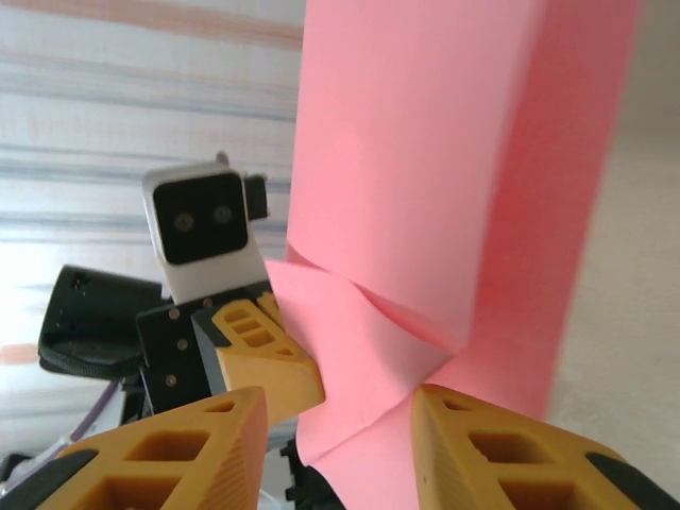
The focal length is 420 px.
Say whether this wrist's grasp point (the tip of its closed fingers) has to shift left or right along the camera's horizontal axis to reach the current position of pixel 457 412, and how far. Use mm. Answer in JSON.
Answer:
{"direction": "right", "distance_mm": 21}

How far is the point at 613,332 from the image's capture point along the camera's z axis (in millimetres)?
256

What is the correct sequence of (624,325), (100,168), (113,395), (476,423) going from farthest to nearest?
(100,168) > (113,395) > (624,325) > (476,423)

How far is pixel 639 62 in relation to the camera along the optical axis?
0.797 feet

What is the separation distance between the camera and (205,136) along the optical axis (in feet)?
2.040

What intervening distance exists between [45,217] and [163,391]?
1.826ft

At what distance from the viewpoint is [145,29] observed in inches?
21.84

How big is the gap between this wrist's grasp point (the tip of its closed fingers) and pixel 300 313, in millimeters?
52

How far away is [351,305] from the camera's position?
0.115 meters

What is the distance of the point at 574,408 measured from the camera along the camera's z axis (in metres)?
0.284

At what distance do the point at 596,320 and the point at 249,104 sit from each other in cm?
53.2

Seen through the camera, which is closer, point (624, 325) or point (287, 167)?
point (624, 325)

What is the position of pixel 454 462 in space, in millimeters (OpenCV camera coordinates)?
(17, 31, 62)

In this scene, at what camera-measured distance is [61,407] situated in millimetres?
727

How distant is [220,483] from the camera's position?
0.202ft

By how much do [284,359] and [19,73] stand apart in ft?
2.033

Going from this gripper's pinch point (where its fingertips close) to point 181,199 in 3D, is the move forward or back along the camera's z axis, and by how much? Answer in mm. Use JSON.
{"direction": "forward", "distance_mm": 90}

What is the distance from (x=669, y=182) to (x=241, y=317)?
0.236m

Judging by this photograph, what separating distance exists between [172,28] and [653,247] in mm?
600

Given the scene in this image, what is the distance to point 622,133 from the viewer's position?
252mm

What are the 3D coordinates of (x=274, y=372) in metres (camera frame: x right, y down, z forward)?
(-0.021, 0.041, 0.142)

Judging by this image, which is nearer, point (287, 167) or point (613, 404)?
point (613, 404)

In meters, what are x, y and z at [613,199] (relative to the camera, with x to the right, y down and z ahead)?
(0.172, -0.033, 0.258)

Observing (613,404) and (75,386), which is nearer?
(613,404)

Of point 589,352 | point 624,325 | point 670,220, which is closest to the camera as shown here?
point 670,220

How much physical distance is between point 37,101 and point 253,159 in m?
0.292

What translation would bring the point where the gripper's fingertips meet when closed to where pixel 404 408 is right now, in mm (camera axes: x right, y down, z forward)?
(17, 8, 17)
